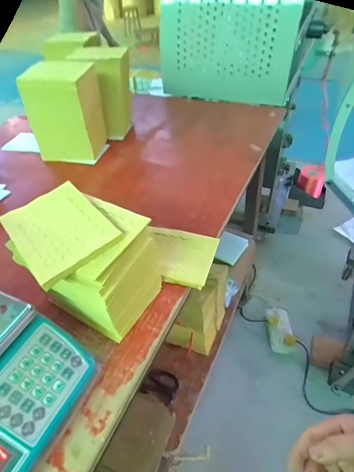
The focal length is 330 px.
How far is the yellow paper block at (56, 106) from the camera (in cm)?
84.4
